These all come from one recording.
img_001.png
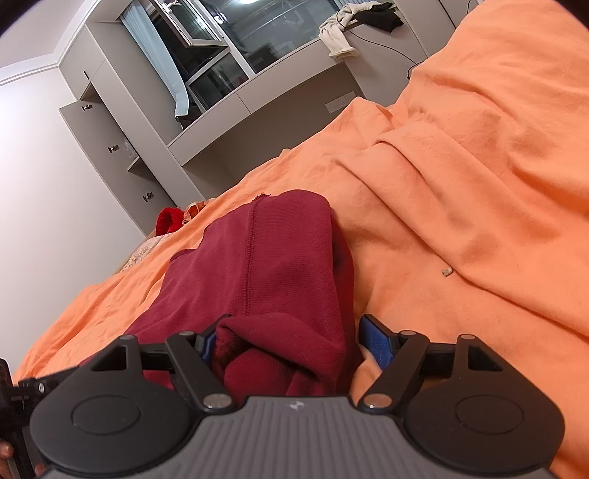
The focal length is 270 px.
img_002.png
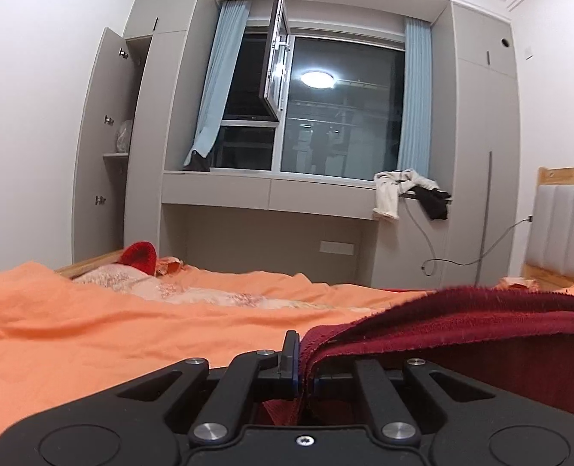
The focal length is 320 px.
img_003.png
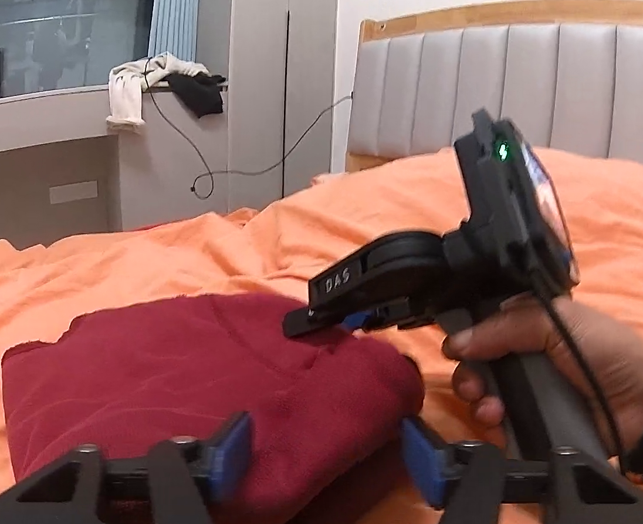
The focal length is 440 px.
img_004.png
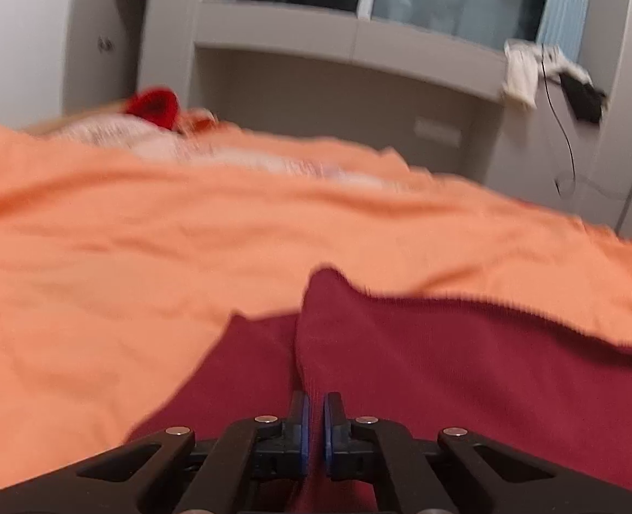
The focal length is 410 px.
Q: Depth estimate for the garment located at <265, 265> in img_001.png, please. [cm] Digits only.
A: 18.4
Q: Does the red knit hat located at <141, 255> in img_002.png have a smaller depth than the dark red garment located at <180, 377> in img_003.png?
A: No
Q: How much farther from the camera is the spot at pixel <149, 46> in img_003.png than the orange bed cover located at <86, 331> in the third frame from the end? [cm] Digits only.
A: 138.8
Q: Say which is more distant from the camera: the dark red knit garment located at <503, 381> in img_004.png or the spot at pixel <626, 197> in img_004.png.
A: spot at pixel <626, 197> in img_004.png
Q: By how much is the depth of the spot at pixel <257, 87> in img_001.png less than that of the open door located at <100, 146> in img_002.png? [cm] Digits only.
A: 48.1
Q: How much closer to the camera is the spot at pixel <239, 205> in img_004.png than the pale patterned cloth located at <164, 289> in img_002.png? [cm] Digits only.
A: 56.0
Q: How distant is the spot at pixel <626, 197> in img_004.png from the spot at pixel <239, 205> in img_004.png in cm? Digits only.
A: 187.9
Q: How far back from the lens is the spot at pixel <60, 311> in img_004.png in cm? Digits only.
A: 23.3
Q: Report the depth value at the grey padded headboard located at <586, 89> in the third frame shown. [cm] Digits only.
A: 84.5
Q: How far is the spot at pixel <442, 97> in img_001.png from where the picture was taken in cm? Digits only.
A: 21.2
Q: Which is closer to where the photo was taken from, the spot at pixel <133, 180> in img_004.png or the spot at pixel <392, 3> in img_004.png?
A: spot at pixel <133, 180> in img_004.png
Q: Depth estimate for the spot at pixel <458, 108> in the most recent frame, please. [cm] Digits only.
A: 199.6
